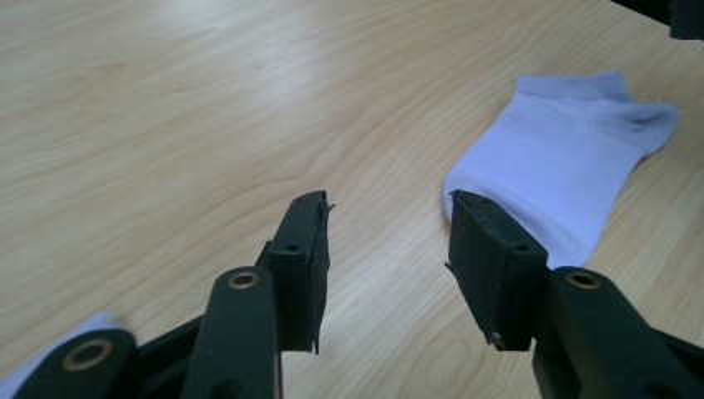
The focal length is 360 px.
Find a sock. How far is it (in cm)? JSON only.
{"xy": [555, 155], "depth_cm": 21.5}
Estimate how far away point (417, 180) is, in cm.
20.5
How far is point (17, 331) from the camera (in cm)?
15.1
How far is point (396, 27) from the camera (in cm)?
29.1
